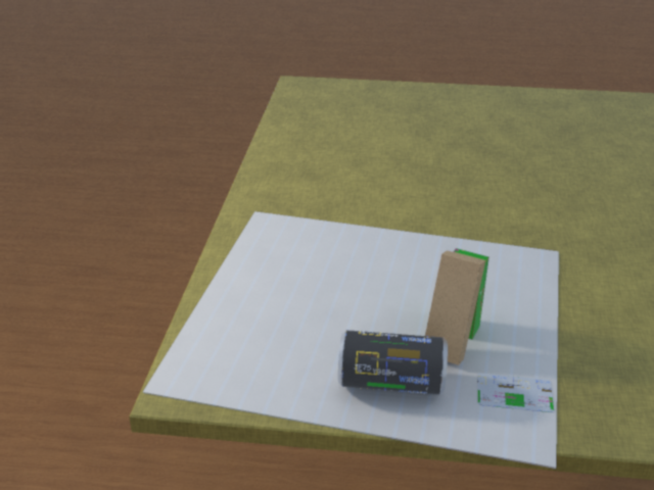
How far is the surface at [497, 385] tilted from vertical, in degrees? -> 90°
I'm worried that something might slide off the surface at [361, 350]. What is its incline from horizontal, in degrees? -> 31°
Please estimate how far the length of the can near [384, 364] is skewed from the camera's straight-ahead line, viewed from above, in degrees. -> 83°
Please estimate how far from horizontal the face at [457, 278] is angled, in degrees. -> 70°
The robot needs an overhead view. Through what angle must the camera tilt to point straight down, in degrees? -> 57°
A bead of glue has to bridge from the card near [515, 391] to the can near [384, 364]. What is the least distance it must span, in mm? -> 40 mm
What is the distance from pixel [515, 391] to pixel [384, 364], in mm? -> 165 mm
